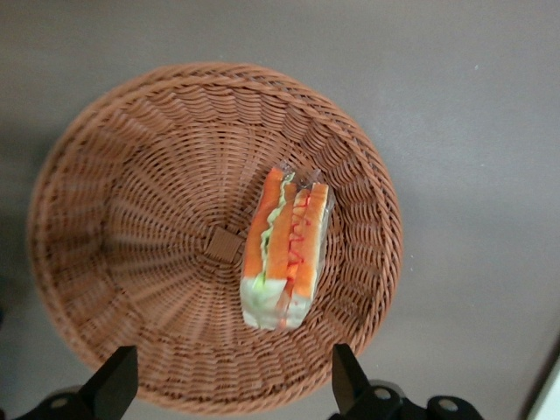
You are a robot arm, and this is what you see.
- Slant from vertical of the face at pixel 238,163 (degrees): 86
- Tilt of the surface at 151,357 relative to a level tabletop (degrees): 50
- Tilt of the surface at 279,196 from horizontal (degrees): 61
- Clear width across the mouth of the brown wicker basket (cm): 27
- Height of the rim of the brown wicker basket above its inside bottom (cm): 4
